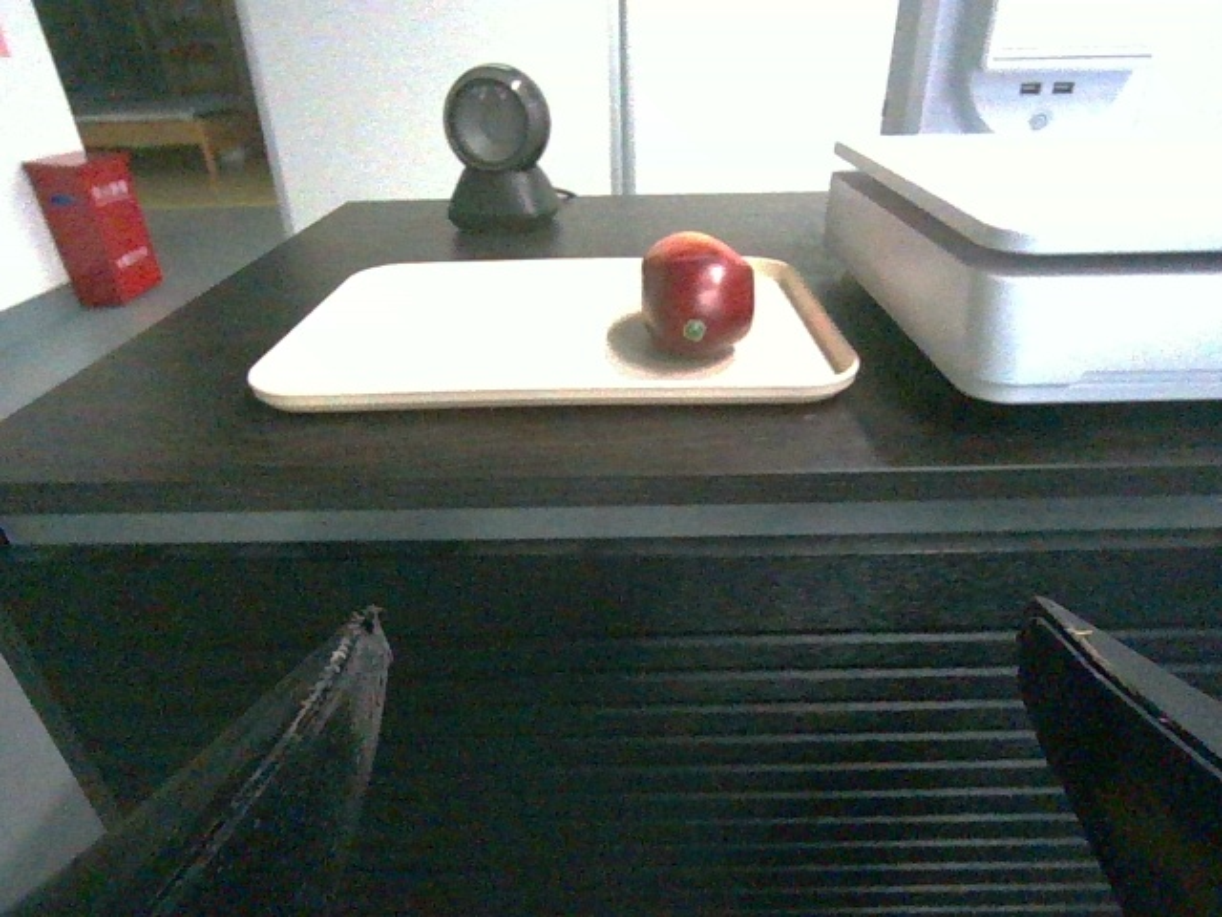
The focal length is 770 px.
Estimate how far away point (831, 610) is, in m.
0.344
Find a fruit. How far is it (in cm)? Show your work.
Pixel: (697, 285)
Edges: (642, 294), (753, 294)
Size in the image = 753 - 642 = 111 px
Actual size ≈ 5.7 cm
Distance from the camera = focal length × actual size / size in the image = 770 × 5.7 / 111 = 39.5 cm
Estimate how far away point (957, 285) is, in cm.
32.9
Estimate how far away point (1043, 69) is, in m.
0.563
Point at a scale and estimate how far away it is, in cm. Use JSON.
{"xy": [1051, 266], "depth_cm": 30.5}
